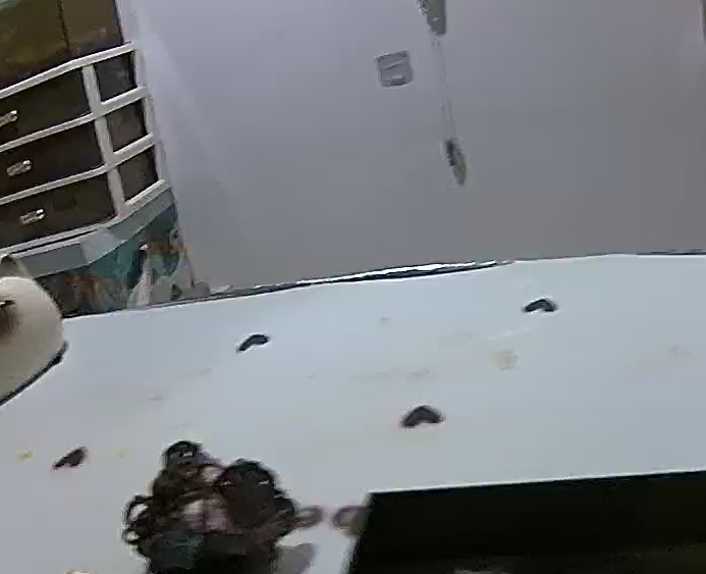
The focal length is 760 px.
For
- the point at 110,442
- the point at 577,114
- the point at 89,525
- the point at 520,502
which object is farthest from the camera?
the point at 577,114

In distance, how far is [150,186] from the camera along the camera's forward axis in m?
1.40

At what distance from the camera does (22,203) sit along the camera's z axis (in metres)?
1.28

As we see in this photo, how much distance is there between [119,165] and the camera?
1290mm

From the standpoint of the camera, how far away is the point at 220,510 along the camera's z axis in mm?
409

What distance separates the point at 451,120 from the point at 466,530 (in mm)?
1037

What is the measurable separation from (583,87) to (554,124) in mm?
83

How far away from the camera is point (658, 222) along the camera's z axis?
1253 millimetres

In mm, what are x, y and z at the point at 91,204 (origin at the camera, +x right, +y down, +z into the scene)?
(-457, -154, 1264)

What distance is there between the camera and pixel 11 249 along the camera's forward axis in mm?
1308

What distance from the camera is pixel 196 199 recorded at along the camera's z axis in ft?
4.82

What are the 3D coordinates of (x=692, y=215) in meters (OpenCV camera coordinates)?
(0.584, -0.140, 1.232)

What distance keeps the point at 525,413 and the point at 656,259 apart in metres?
0.27

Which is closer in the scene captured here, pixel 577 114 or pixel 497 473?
pixel 497 473

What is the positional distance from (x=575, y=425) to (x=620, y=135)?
0.88 m

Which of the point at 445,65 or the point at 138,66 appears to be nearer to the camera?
the point at 445,65

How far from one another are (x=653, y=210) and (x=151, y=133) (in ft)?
3.06

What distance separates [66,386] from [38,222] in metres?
0.68

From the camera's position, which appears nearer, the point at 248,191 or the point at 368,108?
the point at 368,108

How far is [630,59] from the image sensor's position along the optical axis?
1.16m

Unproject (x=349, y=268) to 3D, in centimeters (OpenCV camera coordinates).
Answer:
(-0.6, -3.5, 144.1)

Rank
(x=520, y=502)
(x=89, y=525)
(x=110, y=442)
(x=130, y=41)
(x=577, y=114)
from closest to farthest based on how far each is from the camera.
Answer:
(x=520, y=502), (x=89, y=525), (x=110, y=442), (x=577, y=114), (x=130, y=41)

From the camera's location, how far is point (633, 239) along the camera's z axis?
1277 mm
